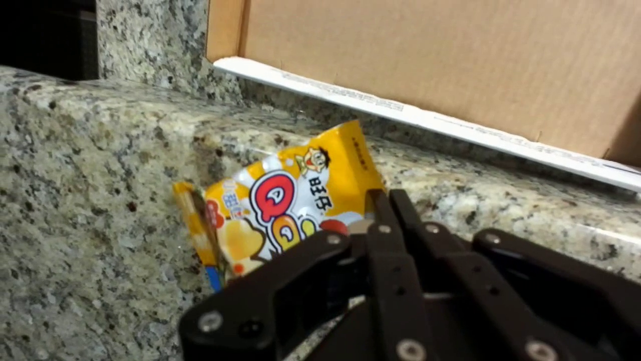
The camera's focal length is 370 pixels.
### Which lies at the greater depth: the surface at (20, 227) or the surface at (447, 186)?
The surface at (20, 227)

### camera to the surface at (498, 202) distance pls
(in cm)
16.8 cm

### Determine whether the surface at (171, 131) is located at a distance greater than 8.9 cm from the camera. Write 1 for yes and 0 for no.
1

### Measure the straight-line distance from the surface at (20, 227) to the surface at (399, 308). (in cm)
27.3 cm

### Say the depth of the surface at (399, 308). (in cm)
8.3 cm

